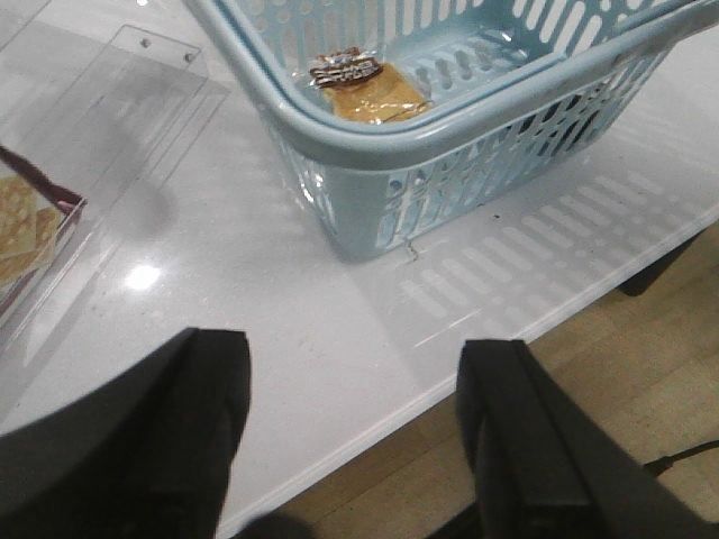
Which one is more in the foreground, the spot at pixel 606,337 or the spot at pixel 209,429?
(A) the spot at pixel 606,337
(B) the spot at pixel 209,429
B
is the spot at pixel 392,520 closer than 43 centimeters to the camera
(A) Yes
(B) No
B
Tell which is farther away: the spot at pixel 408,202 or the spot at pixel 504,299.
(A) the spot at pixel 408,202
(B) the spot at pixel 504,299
B
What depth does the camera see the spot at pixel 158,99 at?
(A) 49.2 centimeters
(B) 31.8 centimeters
A
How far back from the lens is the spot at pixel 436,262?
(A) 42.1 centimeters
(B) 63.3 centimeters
A
